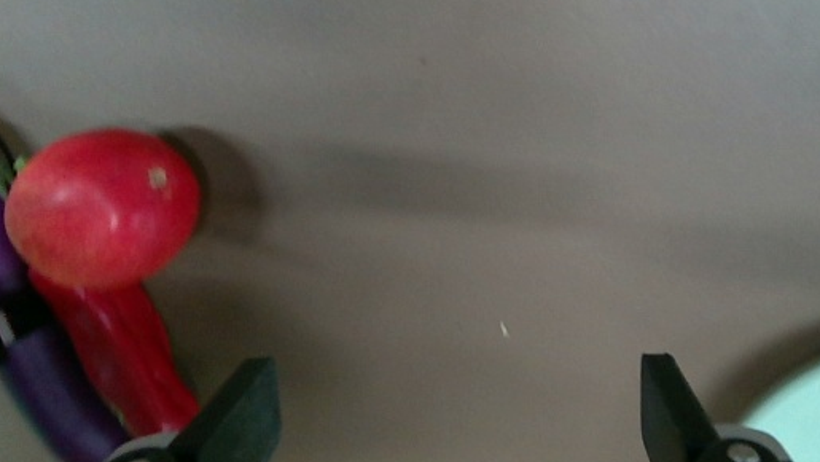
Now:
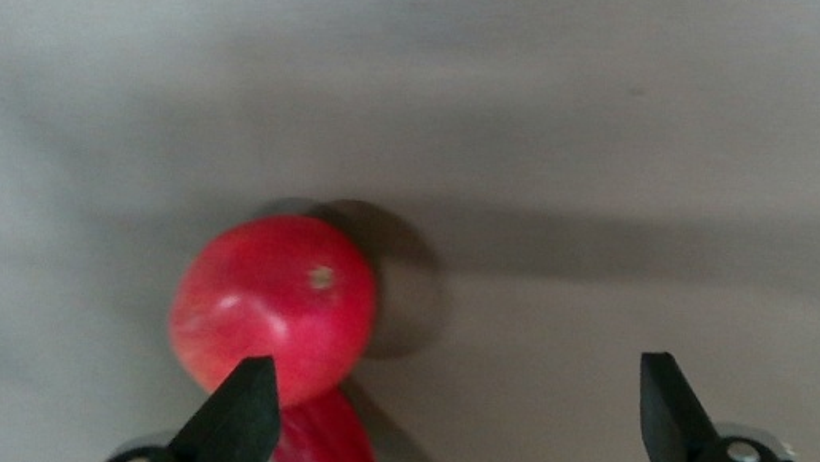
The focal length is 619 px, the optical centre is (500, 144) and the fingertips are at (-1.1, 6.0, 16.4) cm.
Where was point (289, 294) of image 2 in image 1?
[126, 190]
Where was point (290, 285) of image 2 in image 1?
[128, 183]
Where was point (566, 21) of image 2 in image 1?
[376, 10]
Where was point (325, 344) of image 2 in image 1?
[153, 235]
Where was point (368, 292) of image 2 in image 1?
[194, 200]
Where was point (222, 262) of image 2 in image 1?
[65, 159]
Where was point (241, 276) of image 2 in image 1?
[83, 172]
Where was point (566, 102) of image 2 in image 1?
[371, 69]
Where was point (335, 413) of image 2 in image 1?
[137, 305]
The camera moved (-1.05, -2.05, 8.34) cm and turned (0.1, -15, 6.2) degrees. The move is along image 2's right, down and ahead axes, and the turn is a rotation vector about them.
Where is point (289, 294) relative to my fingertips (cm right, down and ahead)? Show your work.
Same point in image 1: (126, 190)
Lens distortion: small
Without the rotation = (126, 190) rotated by (-0.1, 15, -6.2) degrees = (327, 214)
Shift in y = 214 - 294 = -80 px
Pixels from centre = 214 - 144 = 70 px
Depth = (focal length * move down - pixels from centre * move ahead) / shift = (619 * (-2.05) - 70 * 8.34) / (-80) = (-1268.95 - 583.8) / (-80) = -1852.75 / (-80) = 23.2 cm
Right of the camera = (x - centre x) * depth / focal length = (289 - 500) * 23.2 / 619 = -7.9 cm
Down from the camera = (y - centre y) * depth / focal length = (294 - 144) * 23.2 / 619 = 5.6 cm
Offset = (right, down, depth) - fingertips = (-7.9, 5.6, 23.2) - (-1.1, 6.0, 16.4) = (-6.8, -0.4, 6.8) cm
Would the fingertips close on that exact spot? no
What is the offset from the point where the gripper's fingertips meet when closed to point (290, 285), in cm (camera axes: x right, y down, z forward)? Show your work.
Same point in image 1: (128, 183)
Lens distortion: small
Without the rotation = (128, 183) rotated by (-0.1, 15, -6.2) degrees = (328, 207)
Shift in y = 207 - 285 = -78 px
Pixels from centre = 207 - 144 = 63 px
Depth = (focal length * move down - pixels from centre * move ahead) / shift = (619 * (-2.05) - 63 * 8.34) / (-78) = (-1268.95 - 525.42) / (-78) = -1794.37 / (-78) = 23.0 cm
Right of the camera = (x - centre x) * depth / focal length = (290 - 500) * 23.0 / 619 = -7.8 cm
Down from the camera = (y - centre y) * depth / focal length = (285 - 144) * 23.0 / 619 = 5.2 cm
Offset = (right, down, depth) - fingertips = (-7.8, 5.2, 23.0) - (-1.1, 6.0, 16.4) = (-6.7, -0.8, 6.6) cm
Would the fingertips close on that exact spot? no
